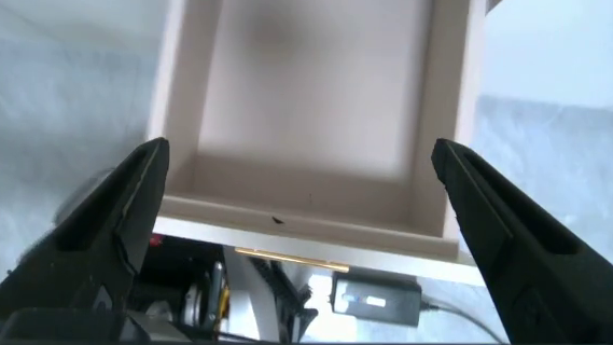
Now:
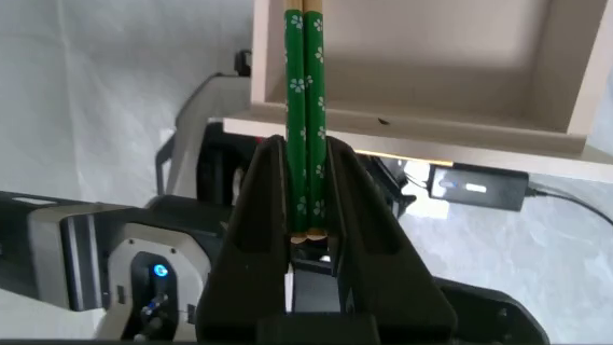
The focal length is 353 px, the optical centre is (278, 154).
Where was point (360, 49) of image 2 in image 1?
[260, 153]
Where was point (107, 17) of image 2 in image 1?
[0, 102]
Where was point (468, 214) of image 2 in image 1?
[370, 330]
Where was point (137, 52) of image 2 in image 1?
[28, 141]
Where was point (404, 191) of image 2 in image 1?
[306, 305]
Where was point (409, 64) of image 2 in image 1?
[306, 170]
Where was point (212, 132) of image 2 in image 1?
hidden
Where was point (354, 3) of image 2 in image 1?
[257, 111]
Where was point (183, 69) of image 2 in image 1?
[80, 164]
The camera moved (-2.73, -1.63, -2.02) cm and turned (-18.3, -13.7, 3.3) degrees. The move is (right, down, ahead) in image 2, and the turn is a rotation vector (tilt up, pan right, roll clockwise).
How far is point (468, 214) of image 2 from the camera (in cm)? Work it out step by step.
In image 1: (370, 330)
Lens distortion: small
With the camera's turn undone = (370, 330) rotated by (18.3, 13.7, -3.3) degrees = (461, 207)
Shift in x = 461 - 468 = -7 px, too small to triangulate
Estimated depth ≈ 85.9 cm
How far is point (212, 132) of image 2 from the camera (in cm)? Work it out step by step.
In image 1: hidden, so can't triangulate
Estimated depth ≈ 72.3 cm
